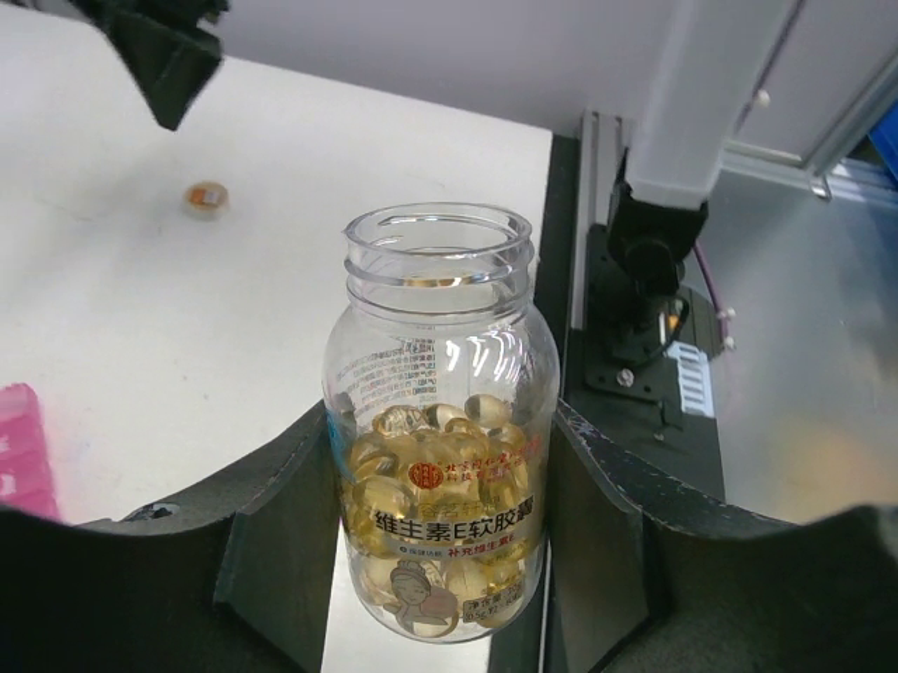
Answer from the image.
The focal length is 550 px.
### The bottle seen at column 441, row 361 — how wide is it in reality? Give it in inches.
1.9 in.

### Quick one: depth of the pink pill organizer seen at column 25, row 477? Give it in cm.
34.3 cm.

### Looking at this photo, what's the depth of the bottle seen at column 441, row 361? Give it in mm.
105 mm.

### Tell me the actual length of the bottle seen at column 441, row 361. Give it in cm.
10.0 cm.

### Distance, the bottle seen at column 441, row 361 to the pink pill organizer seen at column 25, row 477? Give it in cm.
36.6 cm.

